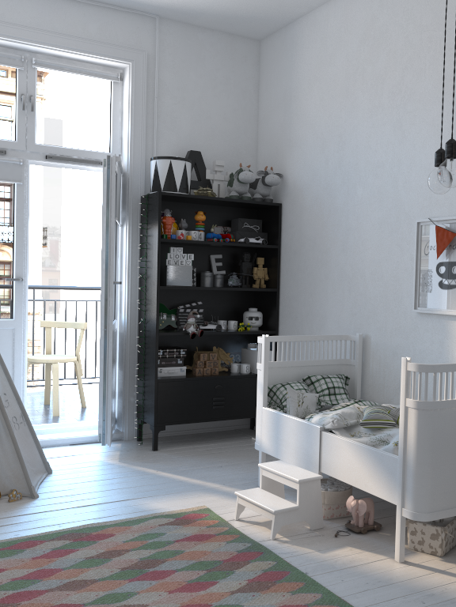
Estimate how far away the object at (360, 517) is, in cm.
318.5
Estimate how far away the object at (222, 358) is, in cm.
498.0
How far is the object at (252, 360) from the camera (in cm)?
508.4
